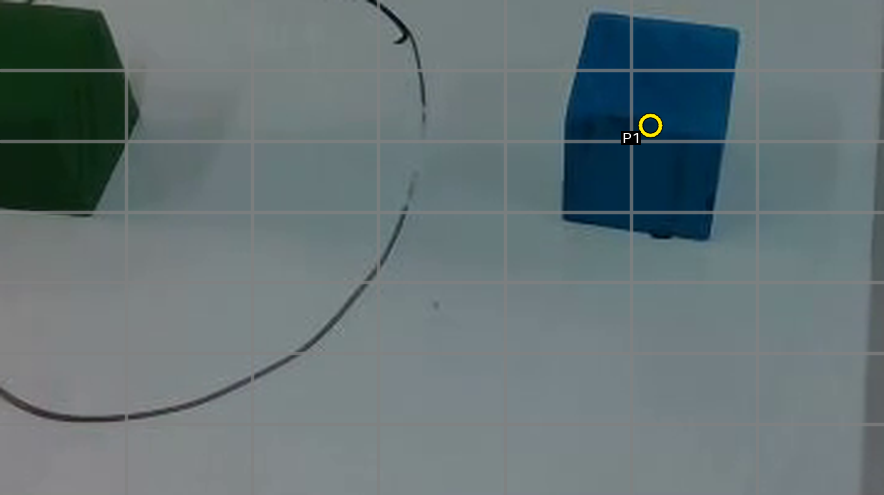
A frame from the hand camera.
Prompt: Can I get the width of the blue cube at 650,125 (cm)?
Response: 5 centimeters

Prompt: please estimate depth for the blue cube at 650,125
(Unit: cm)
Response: 46 centimeters

